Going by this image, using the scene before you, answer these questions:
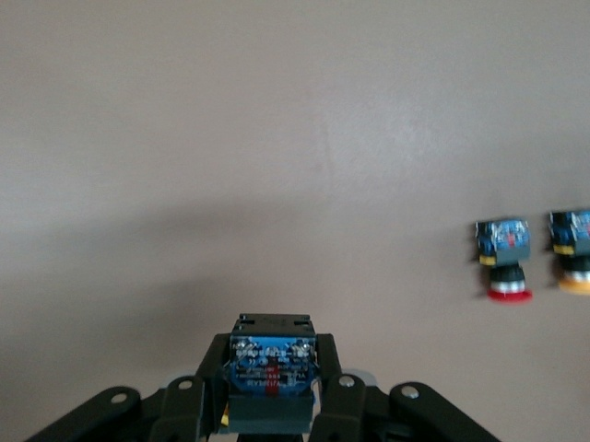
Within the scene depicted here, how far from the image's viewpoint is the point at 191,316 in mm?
343

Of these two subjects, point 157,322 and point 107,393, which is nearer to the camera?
point 107,393

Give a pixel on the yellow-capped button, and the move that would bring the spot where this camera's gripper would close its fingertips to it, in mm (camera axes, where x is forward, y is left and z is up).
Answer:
(574,252), offset (158, -264, 32)

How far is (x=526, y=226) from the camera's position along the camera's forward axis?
1.042 feet

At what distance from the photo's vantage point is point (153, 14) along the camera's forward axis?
310 mm

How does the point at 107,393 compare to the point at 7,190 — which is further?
the point at 7,190

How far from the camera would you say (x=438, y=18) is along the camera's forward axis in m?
0.32

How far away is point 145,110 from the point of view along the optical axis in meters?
0.32

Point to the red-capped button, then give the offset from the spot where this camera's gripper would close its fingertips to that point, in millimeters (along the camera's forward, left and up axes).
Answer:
(504, 261), offset (155, -197, 25)

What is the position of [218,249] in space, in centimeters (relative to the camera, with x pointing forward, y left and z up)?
(33.6, 7.4, -2.5)

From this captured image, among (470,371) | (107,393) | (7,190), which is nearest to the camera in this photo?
(107,393)

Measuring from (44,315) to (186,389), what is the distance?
0.30 metres

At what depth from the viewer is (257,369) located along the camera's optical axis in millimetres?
137

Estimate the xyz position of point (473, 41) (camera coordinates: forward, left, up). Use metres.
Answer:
(0.323, -0.161, 0.165)

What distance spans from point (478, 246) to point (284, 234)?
7.40 inches

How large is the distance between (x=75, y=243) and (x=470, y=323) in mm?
390

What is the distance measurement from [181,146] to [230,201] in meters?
0.07

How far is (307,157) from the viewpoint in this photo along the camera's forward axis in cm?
33.0

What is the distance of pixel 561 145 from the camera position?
0.34m
